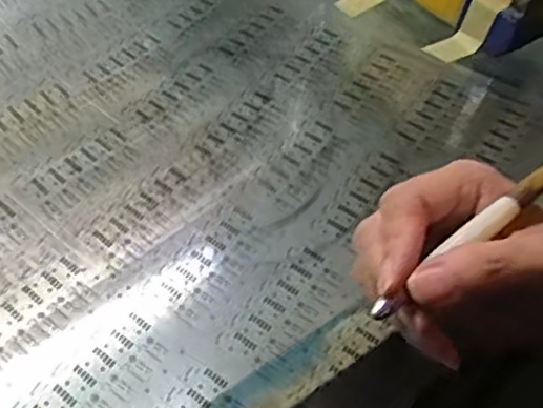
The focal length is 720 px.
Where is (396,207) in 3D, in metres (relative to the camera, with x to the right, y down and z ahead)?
(0.050, 0.002, 0.304)

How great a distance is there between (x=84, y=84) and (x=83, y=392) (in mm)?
204

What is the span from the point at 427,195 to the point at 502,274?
0.043 metres

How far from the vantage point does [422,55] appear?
50.8 cm

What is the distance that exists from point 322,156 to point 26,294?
0.628ft

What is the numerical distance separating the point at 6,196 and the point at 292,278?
14.8 centimetres

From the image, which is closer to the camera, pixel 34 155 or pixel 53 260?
pixel 53 260

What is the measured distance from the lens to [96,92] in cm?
42.8

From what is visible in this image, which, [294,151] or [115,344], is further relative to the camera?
[294,151]

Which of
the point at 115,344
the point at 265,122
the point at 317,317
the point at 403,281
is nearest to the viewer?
the point at 403,281

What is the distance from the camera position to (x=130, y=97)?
1.430 ft

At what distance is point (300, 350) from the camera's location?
33.9 cm

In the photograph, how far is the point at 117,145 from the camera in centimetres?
40.4

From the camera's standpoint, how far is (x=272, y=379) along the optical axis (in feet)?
1.076

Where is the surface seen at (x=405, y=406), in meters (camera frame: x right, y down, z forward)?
(0.068, 0.104, 0.386)

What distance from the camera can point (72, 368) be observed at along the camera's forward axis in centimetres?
30.1

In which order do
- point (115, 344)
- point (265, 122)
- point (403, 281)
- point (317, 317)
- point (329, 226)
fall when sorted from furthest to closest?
point (265, 122)
point (329, 226)
point (317, 317)
point (115, 344)
point (403, 281)

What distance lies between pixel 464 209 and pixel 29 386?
19.5 centimetres

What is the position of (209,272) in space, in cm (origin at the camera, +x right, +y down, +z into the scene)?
(-3.1, 3.4, 35.8)

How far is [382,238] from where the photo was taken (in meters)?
0.303

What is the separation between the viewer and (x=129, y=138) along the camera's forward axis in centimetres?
41.1

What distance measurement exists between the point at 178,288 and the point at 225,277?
26mm

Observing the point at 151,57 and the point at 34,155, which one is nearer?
the point at 34,155
